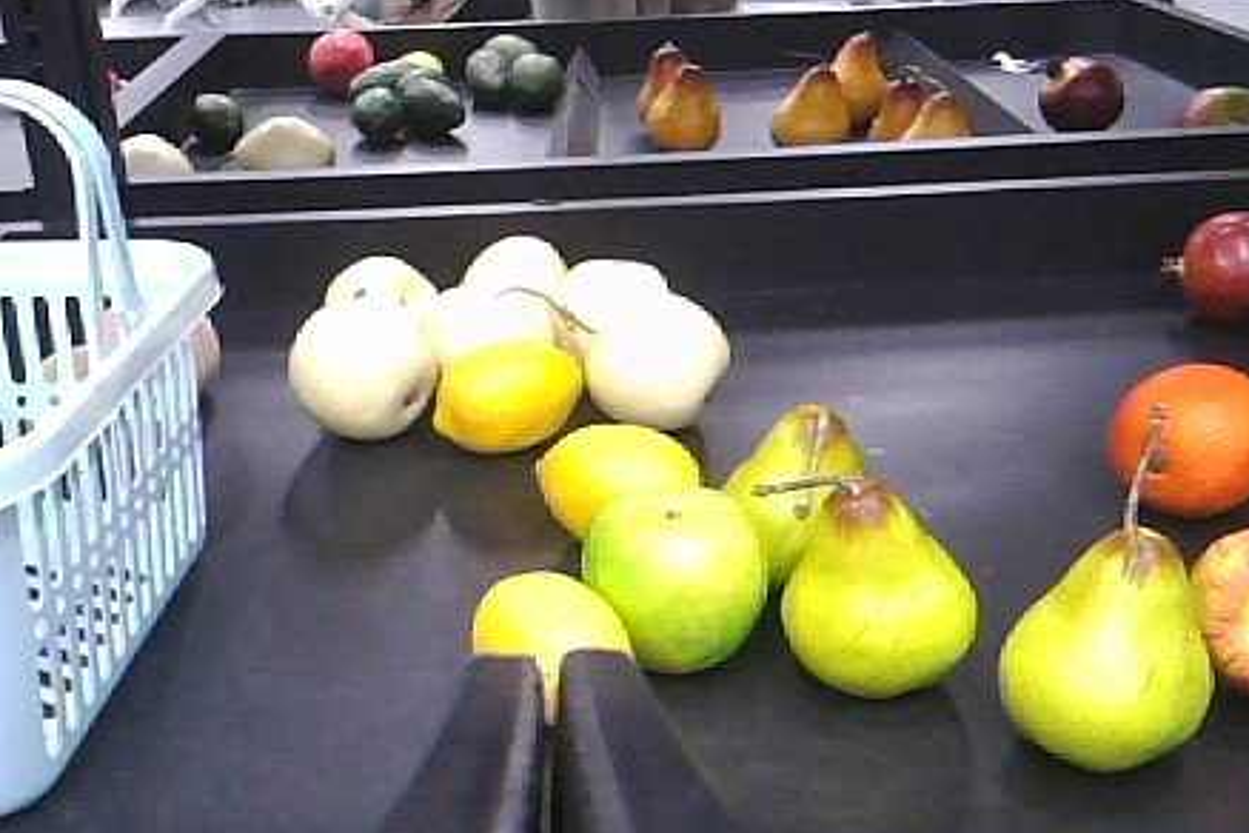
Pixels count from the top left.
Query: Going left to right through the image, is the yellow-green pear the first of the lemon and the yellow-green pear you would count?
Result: No.
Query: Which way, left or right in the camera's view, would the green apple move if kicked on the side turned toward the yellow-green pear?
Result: Left.
